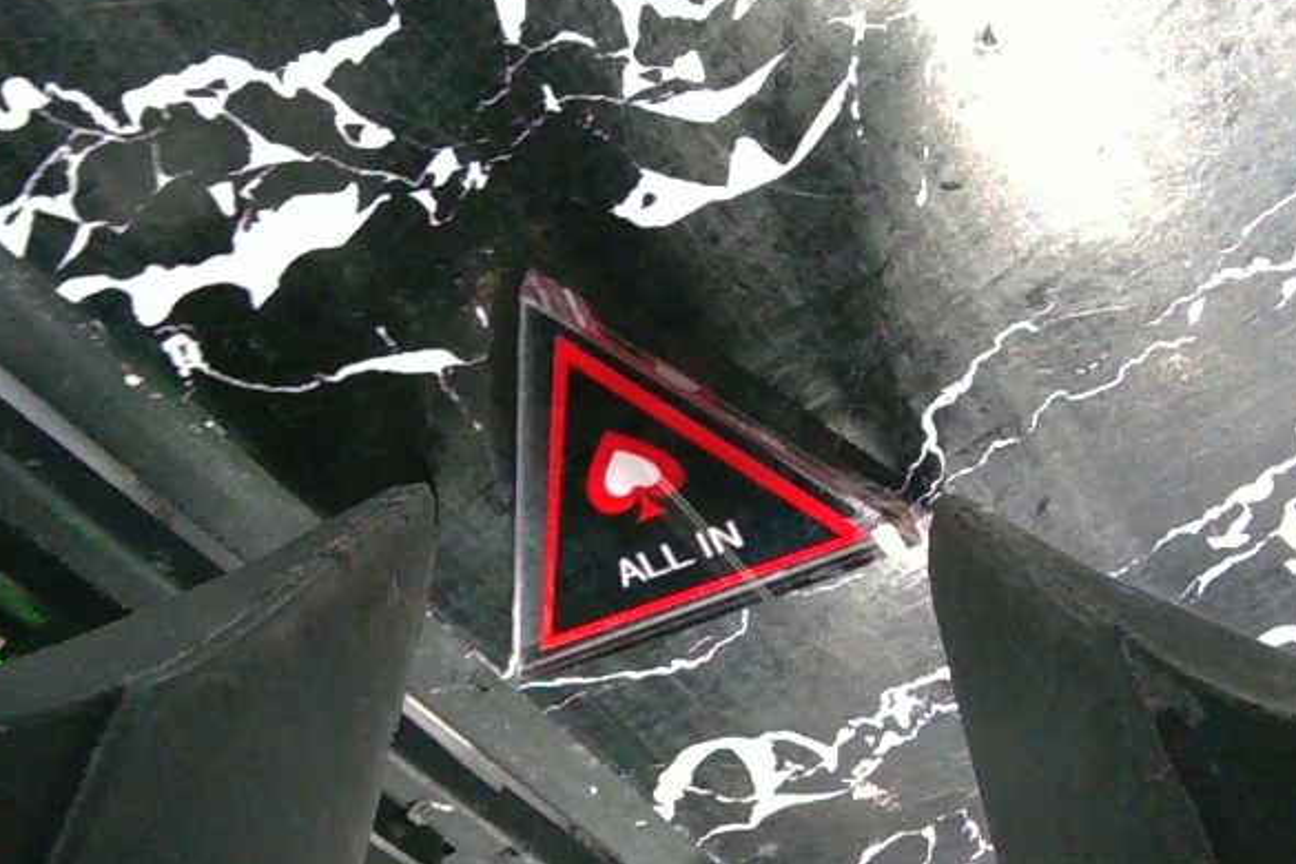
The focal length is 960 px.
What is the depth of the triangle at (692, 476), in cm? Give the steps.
Real size ≈ 4.7 cm
Edge pixels: (519, 472), (830, 480)
Size in pixels = √((830 − 519)² + (480 − 472)²) = 311 px
Depth = focal length × real size / size in pixels = 960 × 4.7 / 311 = 14.5 cm
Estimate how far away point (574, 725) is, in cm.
17.7
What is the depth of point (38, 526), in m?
0.158
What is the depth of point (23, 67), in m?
0.118
